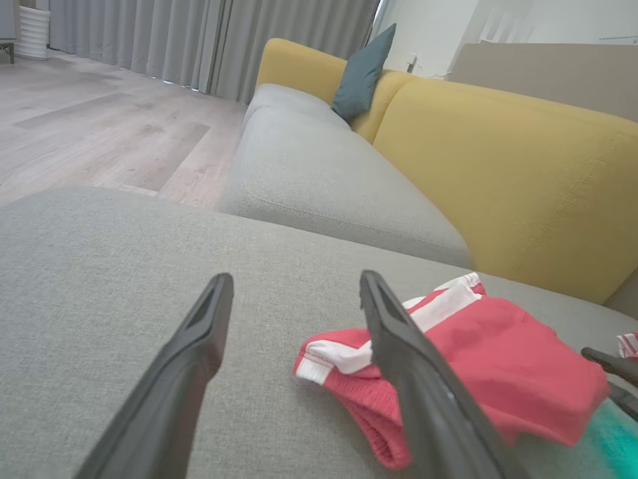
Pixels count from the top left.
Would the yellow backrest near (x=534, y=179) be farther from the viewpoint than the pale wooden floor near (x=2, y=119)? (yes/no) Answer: No
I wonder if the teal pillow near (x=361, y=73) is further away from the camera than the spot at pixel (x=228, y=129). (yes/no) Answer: No
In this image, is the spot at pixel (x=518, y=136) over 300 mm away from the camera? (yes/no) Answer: Yes
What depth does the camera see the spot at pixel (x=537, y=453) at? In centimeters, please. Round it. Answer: Approximately 24 cm.
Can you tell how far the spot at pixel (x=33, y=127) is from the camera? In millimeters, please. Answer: 1322 mm or so.
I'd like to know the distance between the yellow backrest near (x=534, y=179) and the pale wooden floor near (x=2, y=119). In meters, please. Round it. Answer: It's about 1.96 m.
